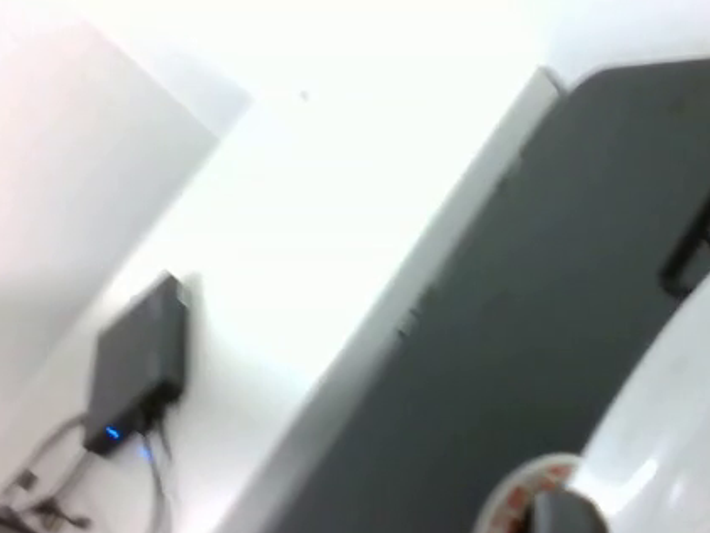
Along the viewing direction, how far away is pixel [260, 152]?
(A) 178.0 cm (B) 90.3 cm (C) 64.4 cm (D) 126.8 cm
D
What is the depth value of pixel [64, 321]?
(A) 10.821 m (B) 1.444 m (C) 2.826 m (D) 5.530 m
B
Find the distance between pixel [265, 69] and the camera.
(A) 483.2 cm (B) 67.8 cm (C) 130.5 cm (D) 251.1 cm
C
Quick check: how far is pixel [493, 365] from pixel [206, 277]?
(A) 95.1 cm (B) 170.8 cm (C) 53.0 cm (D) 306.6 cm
C
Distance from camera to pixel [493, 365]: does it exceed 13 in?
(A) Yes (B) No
A
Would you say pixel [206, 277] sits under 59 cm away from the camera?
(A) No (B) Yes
A
